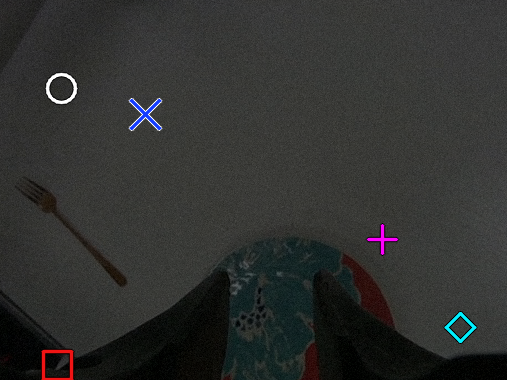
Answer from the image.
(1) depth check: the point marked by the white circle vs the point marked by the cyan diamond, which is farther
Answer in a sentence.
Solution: Comparing the point marked by the cyan diamond and the point marked by the white circle, the more distant object is the point marked by the white circle.
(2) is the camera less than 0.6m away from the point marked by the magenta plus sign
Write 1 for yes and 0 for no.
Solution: 1
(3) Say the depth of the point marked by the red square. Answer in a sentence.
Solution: The camera sees the point marked by the red square at a depth of 0.504m.
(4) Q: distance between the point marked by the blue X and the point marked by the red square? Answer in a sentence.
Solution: As the crow flies, the point marked by the blue X to the point marked by the red square is 0.314m.
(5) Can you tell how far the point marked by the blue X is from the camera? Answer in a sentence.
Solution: The estimated depth of the point marked by the blue X from the camera is 0.565m.
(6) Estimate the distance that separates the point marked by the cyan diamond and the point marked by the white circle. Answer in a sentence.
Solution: The segment joining the point marked by the cyan diamond and the point marked by the white circle has a length of 0.582m.
